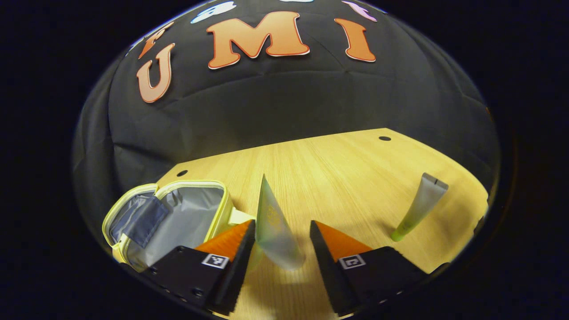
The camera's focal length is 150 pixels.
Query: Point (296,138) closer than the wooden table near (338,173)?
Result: no
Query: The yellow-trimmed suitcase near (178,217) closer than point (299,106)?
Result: yes
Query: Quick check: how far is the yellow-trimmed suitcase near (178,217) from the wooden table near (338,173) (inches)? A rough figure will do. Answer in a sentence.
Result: In the real scene, the yellow-trimmed suitcase near (178,217) and the wooden table near (338,173) are separated by 17 inches, point to point.
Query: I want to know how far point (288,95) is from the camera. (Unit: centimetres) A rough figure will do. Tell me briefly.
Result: The camera sees point (288,95) at a depth of 48 centimetres.
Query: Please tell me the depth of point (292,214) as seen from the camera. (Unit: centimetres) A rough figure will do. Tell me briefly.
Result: The depth of point (292,214) is 25 centimetres.
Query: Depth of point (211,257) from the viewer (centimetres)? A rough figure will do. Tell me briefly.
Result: In camera coordinates, point (211,257) has a depth of 6 centimetres.
